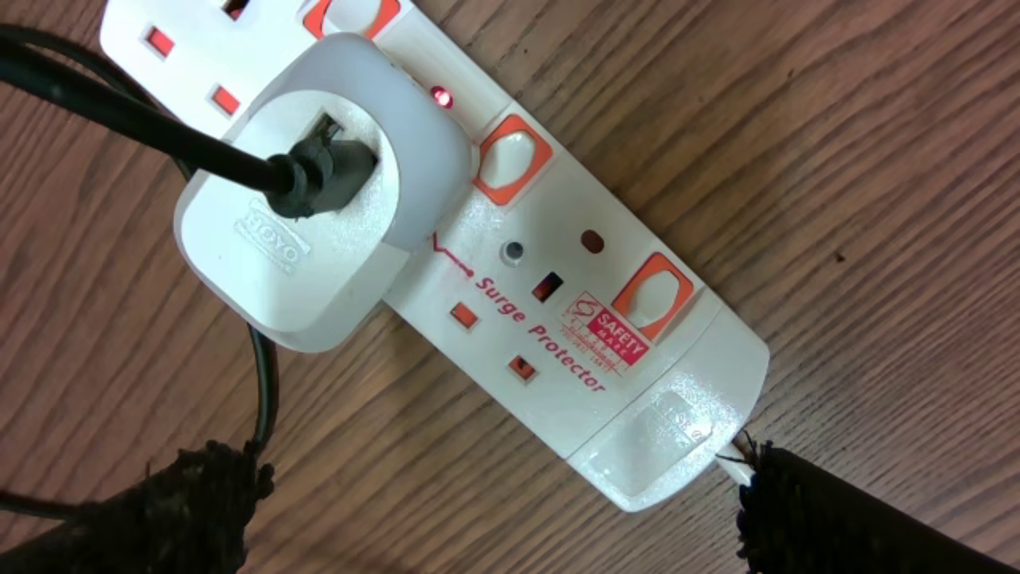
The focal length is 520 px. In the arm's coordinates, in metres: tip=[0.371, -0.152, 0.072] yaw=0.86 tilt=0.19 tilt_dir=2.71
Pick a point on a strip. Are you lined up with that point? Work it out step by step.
Strip: pixel (606, 334)
Going straight down, the gripper lands at: (516, 364)
Gap right in the image ≈ 0.024 m
Gap up in the image ≈ 0.010 m
Image right, in the arm's axes = (cos(yaw), sin(yaw)) = (cos(0.86), sin(0.86)) = (0.652, 0.758)
Image up, in the arm's axes = (-sin(yaw), cos(yaw)) = (-0.758, 0.652)
Move = gap right × image right + gap up × image up = 0.024 × (0.652, 0.758) + 0.010 × (-0.758, 0.652) = (0.008, 0.025) m
Target = tip + move = (0.371, -0.152) + (0.008, 0.025) = (0.379, -0.127) m
Distance to move = √(0.008² + 0.025²) = 0.026 m
Lined up (within 0.02 m)? 0.026 ≥ 0.02, so no
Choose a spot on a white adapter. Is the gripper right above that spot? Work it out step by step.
White adapter: pixel (322, 268)
Going straight down, the gripper lands at: (516, 364)
Gap right in the image ≈ -0.041 m
Gap up in the image ≈ 0.034 m
Image right, in the arm's axes = (cos(yaw), sin(yaw)) = (cos(0.86), sin(0.86)) = (0.652, 0.758)
Image up, in the arm's axes = (-sin(yaw), cos(yaw)) = (-0.758, 0.652)
Move = gap right × image right + gap up × image up = -0.041 × (0.652, 0.758) + 0.034 × (-0.758, 0.652) = (-0.053, -0.009) m
Target = tip + move = (0.371, -0.152) + (-0.053, -0.009) = (0.318, -0.161) m
Distance to move = √((-0.053)² + (-0.009)²) = 0.054 m
Lined up (within 0.02 m)? 0.054 ≥ 0.02, so no
